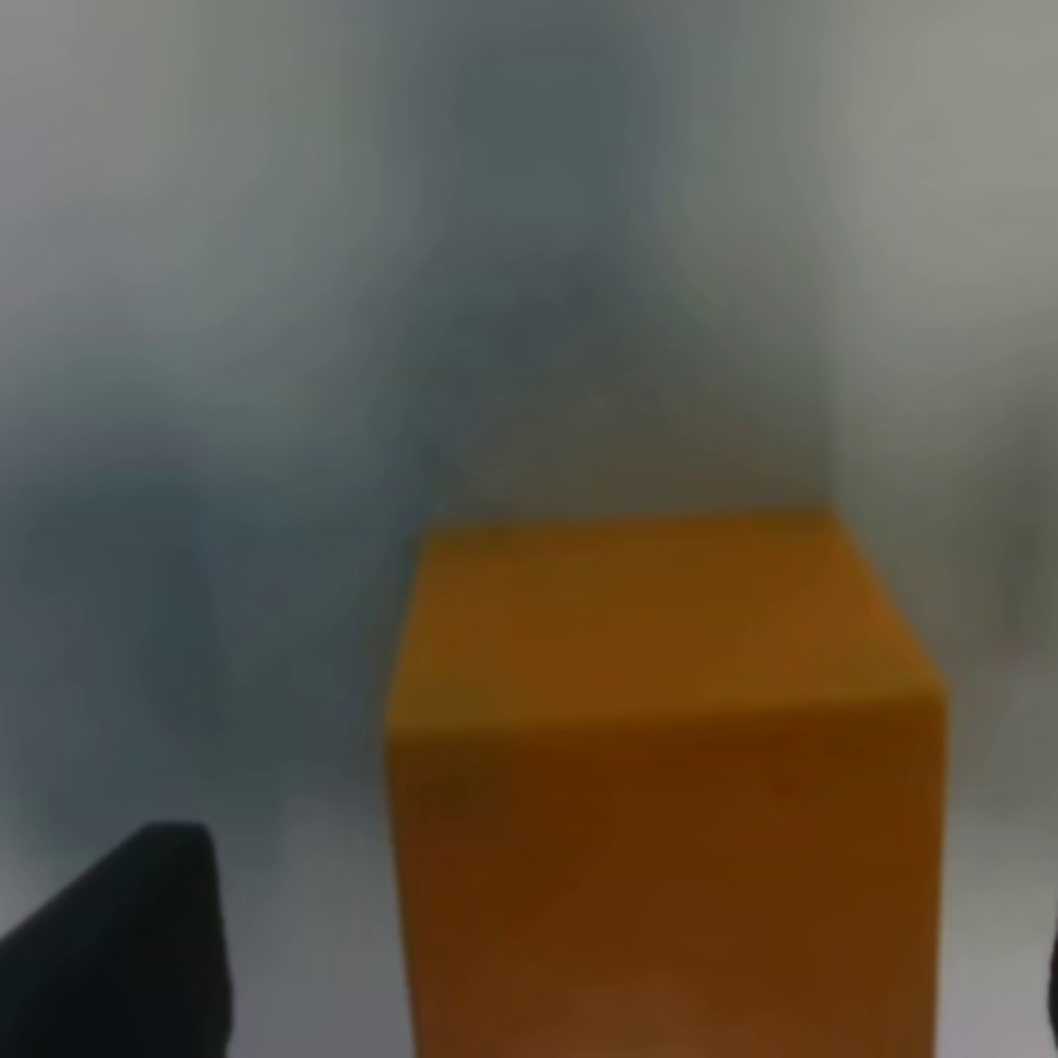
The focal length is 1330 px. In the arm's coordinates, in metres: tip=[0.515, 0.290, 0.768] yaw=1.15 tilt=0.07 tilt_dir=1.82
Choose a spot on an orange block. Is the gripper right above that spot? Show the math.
Orange block: at (668, 728)
Spot straight below the gripper: (661, 863)
Offset right in the image: about -0.001 m
Offset up in the image: about 0.026 m
Image right, in the arm's axes = (cos(yaw), sin(yaw)) = (cos(1.15), sin(1.15)) = (0.408, 0.913)
Image up, in the arm's axes = (-sin(yaw), cos(yaw)) = (-0.913, 0.408)
Move = offset right * image right + offset up * image up = -0.001 * (0.408, 0.913) + 0.026 * (-0.913, 0.408) = (-0.024, 0.010) m
Target = tip + move = (0.515, 0.290) + (-0.024, 0.010) = (0.491, 0.300) m
Distance to move = sqrt((-0.024)^2 + 0.010^2) = 0.026 m
Lined up (within 0.02 m)? 0.026 >= 0.02, so no
